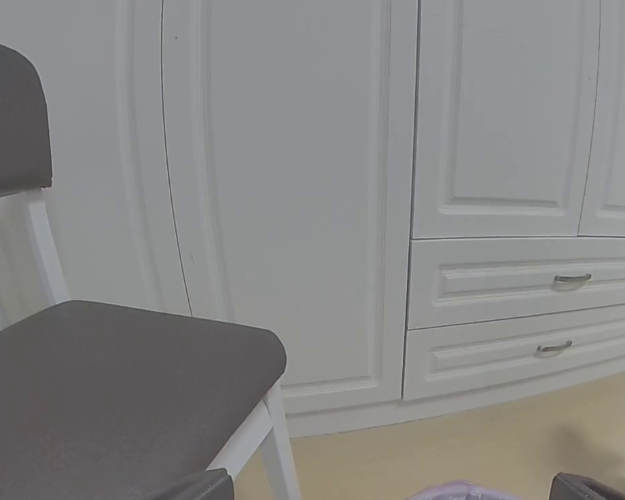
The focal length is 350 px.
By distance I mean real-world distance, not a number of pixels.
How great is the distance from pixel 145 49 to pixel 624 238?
41.06 inches

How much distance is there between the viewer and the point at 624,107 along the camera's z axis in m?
0.561

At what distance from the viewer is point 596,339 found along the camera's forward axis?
716 mm

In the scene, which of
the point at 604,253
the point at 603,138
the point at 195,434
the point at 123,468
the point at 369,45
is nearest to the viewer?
the point at 123,468

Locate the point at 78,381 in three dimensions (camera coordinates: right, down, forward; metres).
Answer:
(-0.199, 0.100, 0.261)

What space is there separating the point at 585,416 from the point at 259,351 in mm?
867

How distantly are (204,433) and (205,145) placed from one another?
1.493 ft

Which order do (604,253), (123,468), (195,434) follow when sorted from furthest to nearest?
(604,253) > (195,434) > (123,468)

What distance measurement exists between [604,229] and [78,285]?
1.090 meters

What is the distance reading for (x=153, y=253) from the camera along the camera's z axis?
23.40 inches

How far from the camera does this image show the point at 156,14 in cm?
49.4

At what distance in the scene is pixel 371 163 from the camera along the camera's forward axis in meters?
0.578

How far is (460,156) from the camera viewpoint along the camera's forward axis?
1.910ft

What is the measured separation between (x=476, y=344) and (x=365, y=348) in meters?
0.250

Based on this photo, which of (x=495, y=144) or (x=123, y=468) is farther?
(x=495, y=144)

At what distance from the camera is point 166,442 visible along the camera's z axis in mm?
195

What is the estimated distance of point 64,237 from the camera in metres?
0.575

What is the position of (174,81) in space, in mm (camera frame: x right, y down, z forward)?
(-218, -260, 525)

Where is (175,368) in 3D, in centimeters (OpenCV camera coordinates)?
(-11.5, 9.3, 27.6)

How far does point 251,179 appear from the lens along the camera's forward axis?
1.886ft

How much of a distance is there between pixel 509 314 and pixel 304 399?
0.476 m

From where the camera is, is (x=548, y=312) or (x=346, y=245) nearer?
(x=346, y=245)

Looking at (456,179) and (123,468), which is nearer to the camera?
(123,468)
